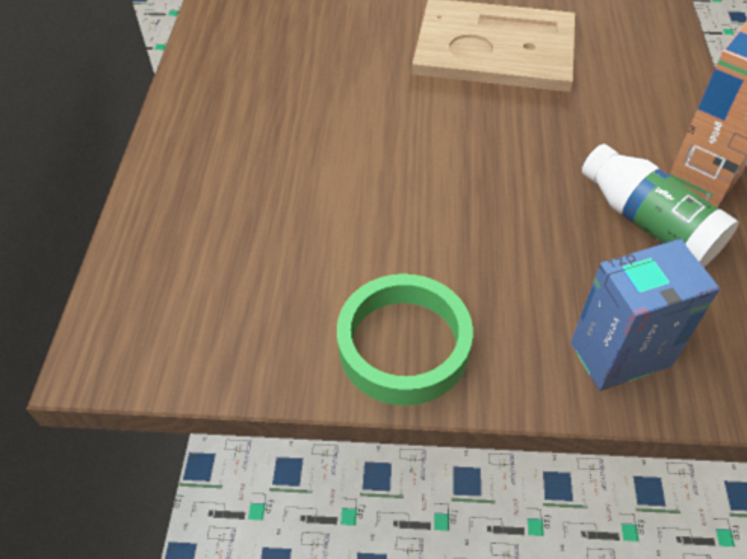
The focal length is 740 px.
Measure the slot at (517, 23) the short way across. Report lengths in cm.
roughly 1.9 cm
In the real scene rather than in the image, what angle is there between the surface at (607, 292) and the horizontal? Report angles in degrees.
roughly 90°
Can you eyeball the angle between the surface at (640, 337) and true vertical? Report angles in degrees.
roughly 0°
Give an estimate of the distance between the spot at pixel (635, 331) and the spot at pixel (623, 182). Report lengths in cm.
roughly 16.8 cm
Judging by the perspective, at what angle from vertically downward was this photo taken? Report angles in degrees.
roughly 36°
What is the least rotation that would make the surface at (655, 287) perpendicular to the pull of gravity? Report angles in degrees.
roughly 0°
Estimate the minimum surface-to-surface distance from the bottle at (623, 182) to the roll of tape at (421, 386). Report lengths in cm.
roughly 16.1 cm
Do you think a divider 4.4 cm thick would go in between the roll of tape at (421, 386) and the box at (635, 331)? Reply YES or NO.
YES
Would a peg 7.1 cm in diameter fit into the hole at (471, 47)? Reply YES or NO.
NO
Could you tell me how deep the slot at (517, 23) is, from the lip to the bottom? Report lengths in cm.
roughly 0.5 cm
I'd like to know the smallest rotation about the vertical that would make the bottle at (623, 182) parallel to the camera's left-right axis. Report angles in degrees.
roughly 50°
